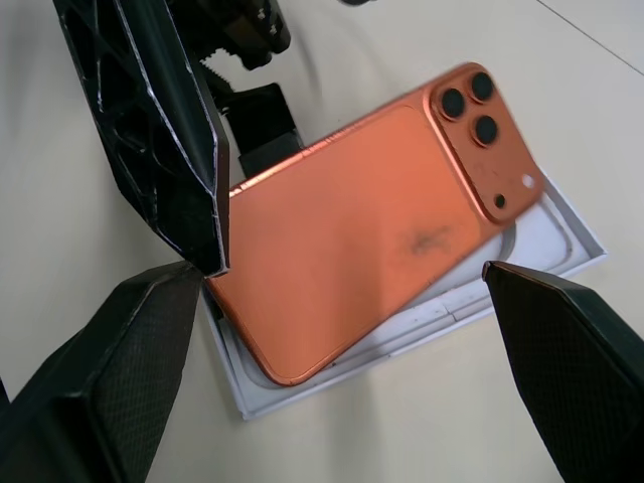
Q1. I want to know how far the white box at x=564, y=236 is from the camera. Reply in plain English.
A1. The estimated depth of the white box at x=564, y=236 from the camera is 0.202m.

Q2. What is the true 3D distance from point x=331, y=64 to the white box at x=564, y=236? Reply in plain English.
A2. The Euclidean distance from point x=331, y=64 to the white box at x=564, y=236 measures 0.174m.

Q3. If you measured from the camera, how much farther would point x=331, y=64 be than point x=313, y=332? Reply in plain English.
A3. Along the optical axis, point x=331, y=64 is offset behind point x=313, y=332 by 0.110m.

Q4. From this vantage point, how far off is point x=330, y=375? Reply in plain English.
A4. The distance from the camera to point x=330, y=375 is 0.172m.

